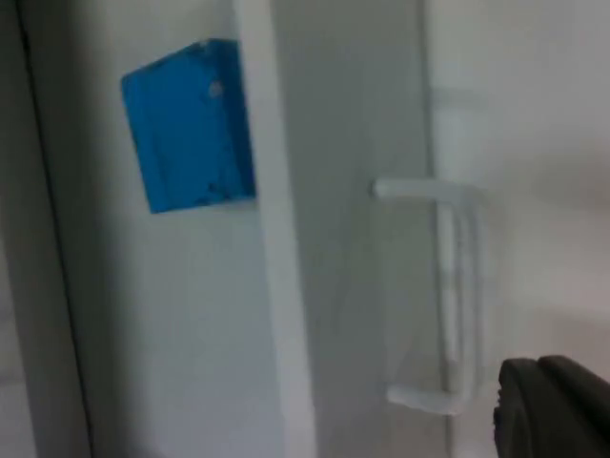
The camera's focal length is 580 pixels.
<question>Range to the white handle at 468,291?</question>
<answer>20.2 cm</answer>
<question>how far away is the point at 359,144 from the camera in this shot</question>
<answer>17.7 cm</answer>
<question>Let me check the distance from the blue block at 189,125 to the white handle at 468,291.</question>
<answer>11.2 cm</answer>
<question>Looking at this photo, what's the depth of the blue block at 189,125?</question>
<answer>20.1 cm</answer>
